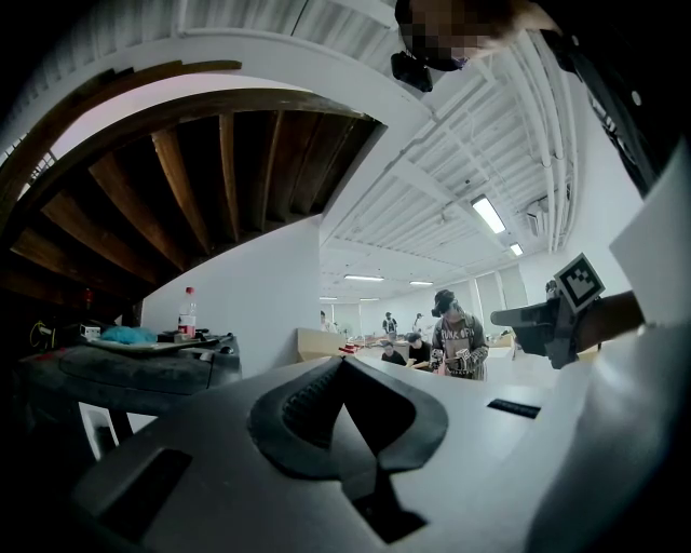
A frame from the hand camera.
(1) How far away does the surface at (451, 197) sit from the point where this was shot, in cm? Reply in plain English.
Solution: Looks like 165 centimetres.
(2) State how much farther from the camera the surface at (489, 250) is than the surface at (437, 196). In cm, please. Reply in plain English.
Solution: Looks like 170 centimetres.
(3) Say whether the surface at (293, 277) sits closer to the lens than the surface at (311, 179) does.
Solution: no
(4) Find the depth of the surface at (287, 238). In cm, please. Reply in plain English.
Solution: Its depth is about 172 centimetres.
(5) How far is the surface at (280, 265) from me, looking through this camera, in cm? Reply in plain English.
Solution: Estimated at 162 centimetres.
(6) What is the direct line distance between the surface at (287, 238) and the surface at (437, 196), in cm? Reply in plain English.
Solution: About 174 centimetres apart.
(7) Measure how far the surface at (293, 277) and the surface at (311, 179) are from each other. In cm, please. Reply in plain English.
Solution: Straight line: 97 centimetres.
